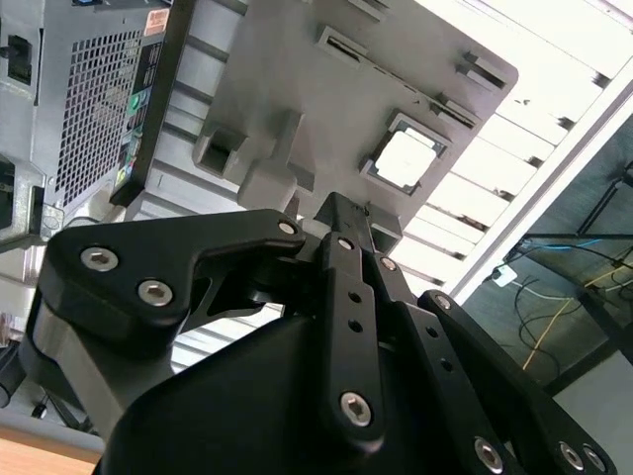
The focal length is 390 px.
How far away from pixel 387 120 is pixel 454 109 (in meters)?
0.057

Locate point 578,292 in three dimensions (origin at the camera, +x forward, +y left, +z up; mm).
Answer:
(1401, -951, -208)

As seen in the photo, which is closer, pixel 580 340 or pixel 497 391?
pixel 497 391

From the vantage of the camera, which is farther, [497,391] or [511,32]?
[511,32]

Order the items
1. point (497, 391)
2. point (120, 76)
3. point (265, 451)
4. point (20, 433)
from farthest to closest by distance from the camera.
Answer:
point (20, 433) → point (120, 76) → point (497, 391) → point (265, 451)

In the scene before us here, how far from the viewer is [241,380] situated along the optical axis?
2.70 inches

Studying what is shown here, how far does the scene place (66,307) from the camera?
7.0cm

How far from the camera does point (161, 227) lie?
0.299ft

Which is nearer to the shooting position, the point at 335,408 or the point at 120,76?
the point at 335,408

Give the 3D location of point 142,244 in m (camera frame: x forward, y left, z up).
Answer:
(0.083, 0.037, -0.002)

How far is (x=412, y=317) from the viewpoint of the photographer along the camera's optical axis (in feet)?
0.327

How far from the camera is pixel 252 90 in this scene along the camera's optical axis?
1.092 ft

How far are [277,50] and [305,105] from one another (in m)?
0.048

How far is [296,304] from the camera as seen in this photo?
11.5cm

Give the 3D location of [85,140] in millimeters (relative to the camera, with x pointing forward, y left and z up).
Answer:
(248, 147, 61)

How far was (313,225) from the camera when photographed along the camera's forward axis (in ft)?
0.473

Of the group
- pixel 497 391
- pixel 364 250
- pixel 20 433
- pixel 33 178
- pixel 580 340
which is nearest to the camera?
pixel 497 391

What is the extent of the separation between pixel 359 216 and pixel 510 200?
0.284 m

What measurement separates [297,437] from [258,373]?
13mm

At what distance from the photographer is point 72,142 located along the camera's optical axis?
235 millimetres

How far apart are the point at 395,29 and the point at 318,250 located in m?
0.252

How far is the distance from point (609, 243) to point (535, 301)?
32.5 centimetres

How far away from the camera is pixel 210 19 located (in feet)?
1.018
